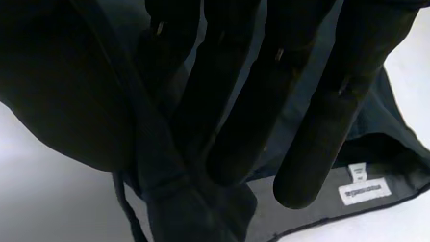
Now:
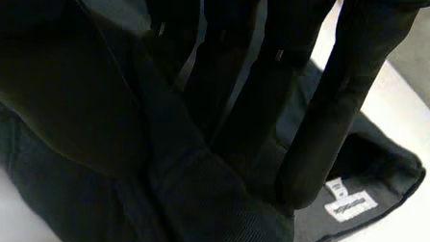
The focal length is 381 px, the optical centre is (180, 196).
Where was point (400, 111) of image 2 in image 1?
out of view
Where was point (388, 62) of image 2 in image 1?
out of view
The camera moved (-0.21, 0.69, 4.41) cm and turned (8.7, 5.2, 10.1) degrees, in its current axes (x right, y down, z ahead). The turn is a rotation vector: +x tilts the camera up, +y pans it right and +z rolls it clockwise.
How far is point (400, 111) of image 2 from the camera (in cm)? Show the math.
Match in image 1: out of view, so can't triangulate
Depth: about 52.0 cm
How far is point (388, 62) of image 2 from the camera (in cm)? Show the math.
Match in image 1: out of view, so can't triangulate
Depth: about 65.0 cm
